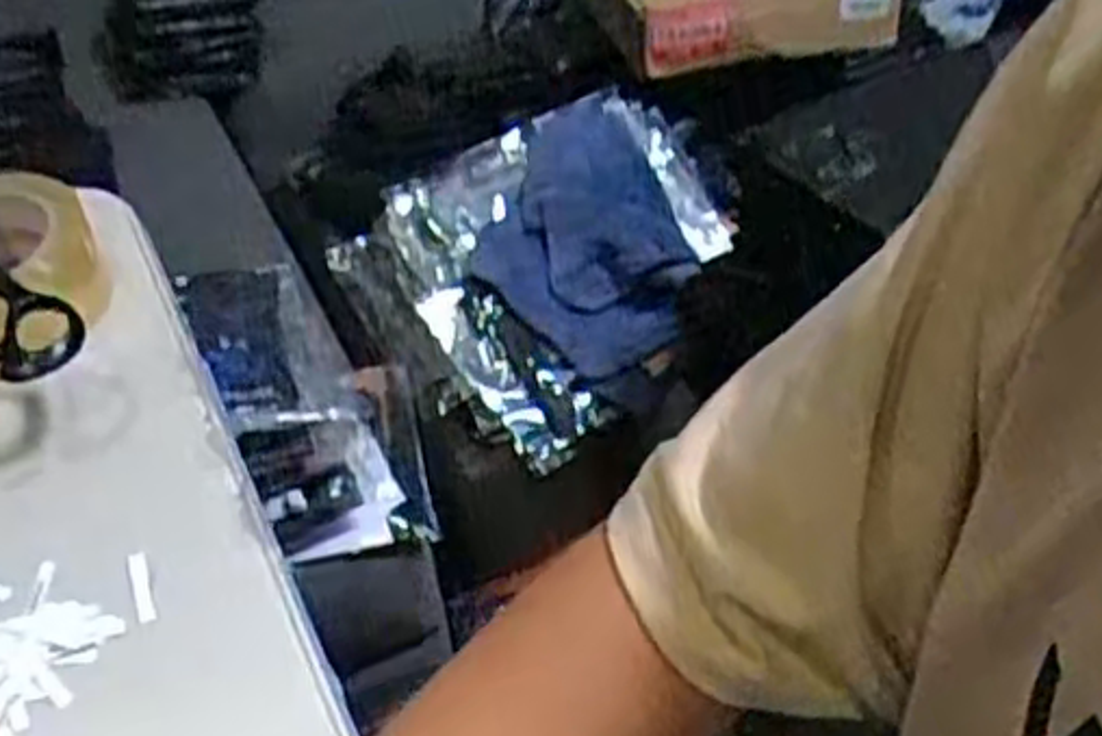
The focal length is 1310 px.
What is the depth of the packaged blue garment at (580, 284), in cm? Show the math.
Endpoints: (437, 343), (726, 185)
Real size ≈ 29.1 cm
Apparent size = sqrt((726 - 437)^2 + (343 - 185)^2) = 329 px
Depth = focal length * real size / apparent size = 1310 * 29.1 / 329 = 115.9 cm
